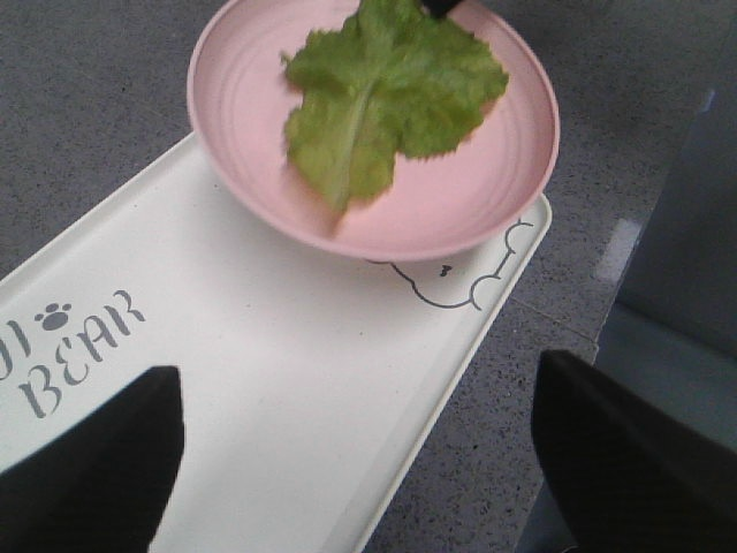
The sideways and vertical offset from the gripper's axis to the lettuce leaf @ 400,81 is 3.1 centimeters right and 4.2 centimeters up.
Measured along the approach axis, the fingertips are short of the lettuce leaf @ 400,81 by 25.3 centimeters.
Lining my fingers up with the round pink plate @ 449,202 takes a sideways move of 5.9 centimeters right.
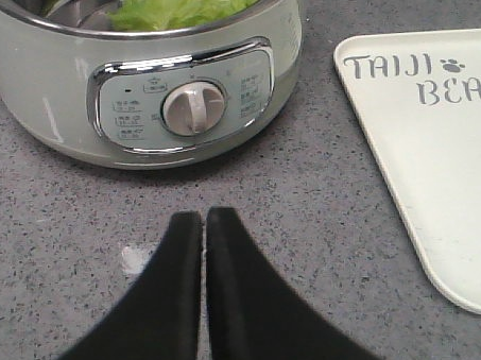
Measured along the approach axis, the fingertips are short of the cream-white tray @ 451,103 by 30.8 centimeters.
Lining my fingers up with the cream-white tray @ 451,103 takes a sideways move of 21.4 centimeters right.
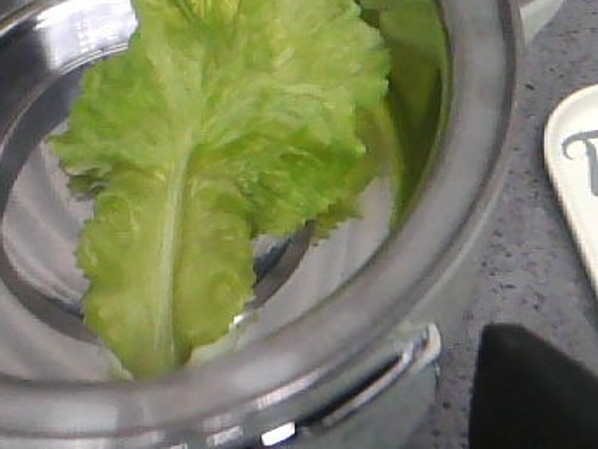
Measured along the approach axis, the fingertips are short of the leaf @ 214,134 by 18.2 centimeters.
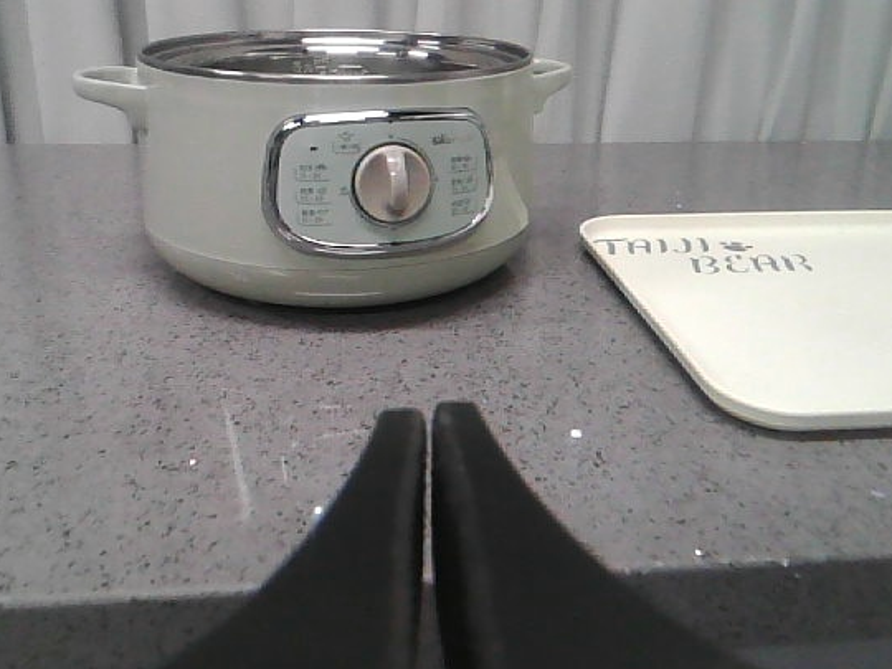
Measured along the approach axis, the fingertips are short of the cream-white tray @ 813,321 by 30.1 centimeters.
